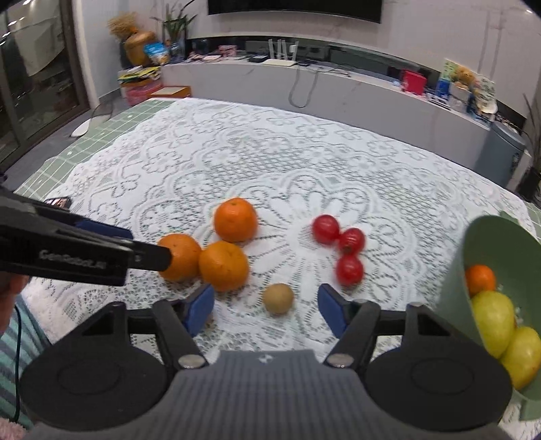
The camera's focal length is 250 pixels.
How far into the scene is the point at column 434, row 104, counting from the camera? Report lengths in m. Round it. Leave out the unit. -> 1.10
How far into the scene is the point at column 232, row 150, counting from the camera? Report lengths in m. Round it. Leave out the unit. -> 0.40
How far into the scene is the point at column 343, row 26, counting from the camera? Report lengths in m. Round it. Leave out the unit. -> 1.19
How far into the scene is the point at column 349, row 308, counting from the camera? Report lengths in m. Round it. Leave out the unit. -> 0.10
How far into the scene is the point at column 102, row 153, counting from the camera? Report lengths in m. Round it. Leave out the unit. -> 0.41
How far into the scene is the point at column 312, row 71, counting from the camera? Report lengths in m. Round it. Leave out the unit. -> 1.29
